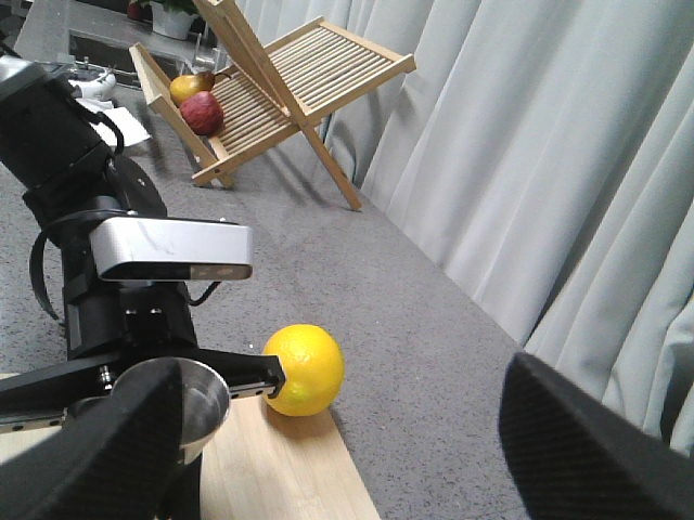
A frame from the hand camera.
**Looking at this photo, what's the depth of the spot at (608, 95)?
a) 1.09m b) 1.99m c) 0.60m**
c

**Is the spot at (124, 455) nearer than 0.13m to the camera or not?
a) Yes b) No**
a

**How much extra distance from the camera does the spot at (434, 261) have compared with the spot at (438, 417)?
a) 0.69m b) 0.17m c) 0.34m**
c

